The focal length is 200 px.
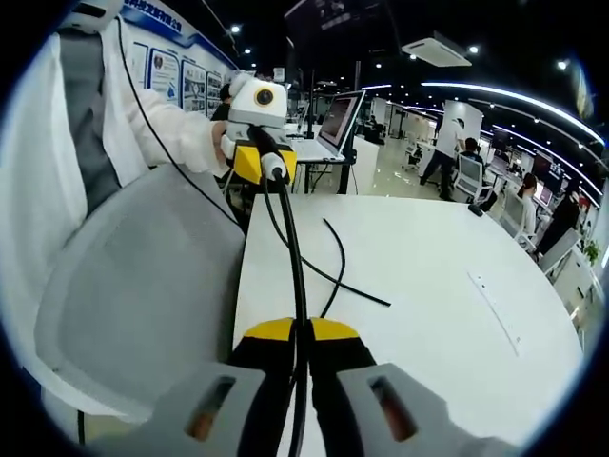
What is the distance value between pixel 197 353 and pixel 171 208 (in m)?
0.229

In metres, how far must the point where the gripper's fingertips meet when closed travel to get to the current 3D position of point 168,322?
0.210

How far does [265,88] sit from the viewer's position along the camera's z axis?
0.687ft

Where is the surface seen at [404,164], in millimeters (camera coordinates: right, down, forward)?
(2181, -1403, 3797)

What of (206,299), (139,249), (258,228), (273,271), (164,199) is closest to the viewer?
(139,249)

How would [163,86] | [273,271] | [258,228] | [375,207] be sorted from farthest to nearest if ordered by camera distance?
[163,86]
[375,207]
[258,228]
[273,271]

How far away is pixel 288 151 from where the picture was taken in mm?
201

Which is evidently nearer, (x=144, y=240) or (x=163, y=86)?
(x=144, y=240)

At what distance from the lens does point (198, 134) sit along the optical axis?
262 millimetres

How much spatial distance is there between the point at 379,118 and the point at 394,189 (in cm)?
312.6

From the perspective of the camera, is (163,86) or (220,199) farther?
(163,86)

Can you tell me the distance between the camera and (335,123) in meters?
0.677

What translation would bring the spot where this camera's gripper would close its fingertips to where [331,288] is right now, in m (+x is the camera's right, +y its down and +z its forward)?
(0.048, 0.053, 0.243)

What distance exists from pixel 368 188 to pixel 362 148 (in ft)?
1.629

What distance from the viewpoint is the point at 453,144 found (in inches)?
92.53

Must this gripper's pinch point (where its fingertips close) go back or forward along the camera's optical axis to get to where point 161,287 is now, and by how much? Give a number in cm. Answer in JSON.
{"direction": "forward", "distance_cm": 8.6}

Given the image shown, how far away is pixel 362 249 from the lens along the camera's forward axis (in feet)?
1.545

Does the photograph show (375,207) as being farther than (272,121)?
Yes

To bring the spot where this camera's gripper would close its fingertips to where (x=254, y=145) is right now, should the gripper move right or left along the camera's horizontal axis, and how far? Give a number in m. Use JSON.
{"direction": "left", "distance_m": 0.055}

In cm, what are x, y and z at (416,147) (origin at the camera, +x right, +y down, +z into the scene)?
(228.6, -167.0, 338.4)

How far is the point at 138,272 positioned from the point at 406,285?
0.474 meters

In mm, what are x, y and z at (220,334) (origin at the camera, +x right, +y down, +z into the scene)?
(-140, 176, 280)

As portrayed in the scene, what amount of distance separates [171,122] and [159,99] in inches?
2.97

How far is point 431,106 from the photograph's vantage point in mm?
3866

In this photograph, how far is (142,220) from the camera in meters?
0.206

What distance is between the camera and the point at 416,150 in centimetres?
338.1

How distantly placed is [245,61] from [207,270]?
178.16 inches
